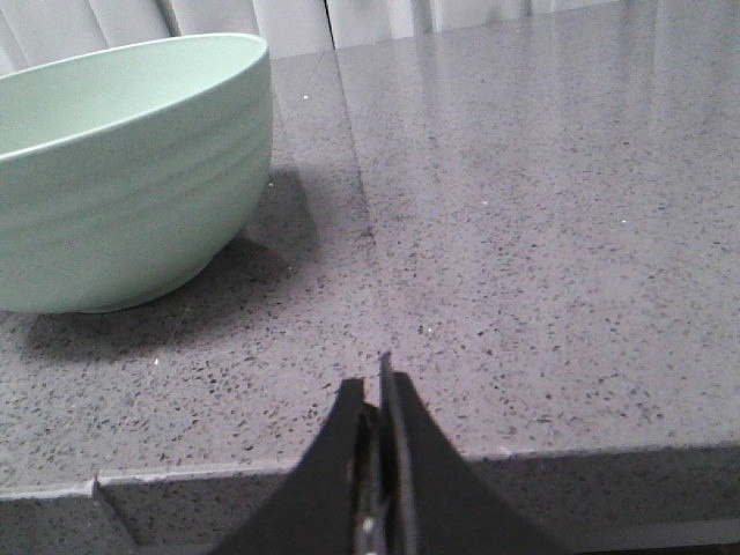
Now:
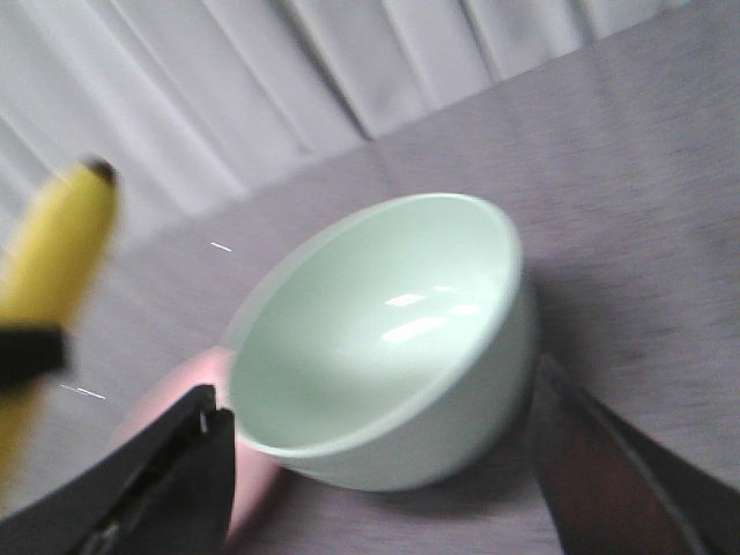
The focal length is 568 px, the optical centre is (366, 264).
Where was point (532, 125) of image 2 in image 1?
[352, 76]
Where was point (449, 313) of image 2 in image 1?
hidden
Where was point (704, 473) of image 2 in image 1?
on the gripper
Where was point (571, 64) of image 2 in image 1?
[403, 44]
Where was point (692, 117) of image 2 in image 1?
[488, 85]
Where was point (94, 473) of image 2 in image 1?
on the gripper
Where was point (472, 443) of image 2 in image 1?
[156, 251]
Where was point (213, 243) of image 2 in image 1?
out of view
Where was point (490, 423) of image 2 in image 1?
[186, 235]
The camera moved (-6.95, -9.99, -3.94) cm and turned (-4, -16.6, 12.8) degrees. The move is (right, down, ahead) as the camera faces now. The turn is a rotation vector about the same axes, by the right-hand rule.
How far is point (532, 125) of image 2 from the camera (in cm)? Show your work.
Same point in image 1: (352, 76)
Lens distortion: small
Corrected for the turn = (352, 76) rotated by (4, 16.6, -12.8) degrees = (472, 15)
Disparity in y = 15 − 125 = -110 px
Pixels from centre = 15 − 264 = -249 px
Depth = (focal length × move down − pixels from centre × move ahead) ÷ disparity = (568 × (-9.99) − (-249) × (-3.94)) ÷ (-110) = (-5674.32 − 981.06) ÷ (-110) = -6655.38 ÷ (-110) = 60.5 cm
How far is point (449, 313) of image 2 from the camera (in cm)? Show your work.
Same point in image 1: hidden, so can't triangulate
Estimated depth ≈ 40.6 cm
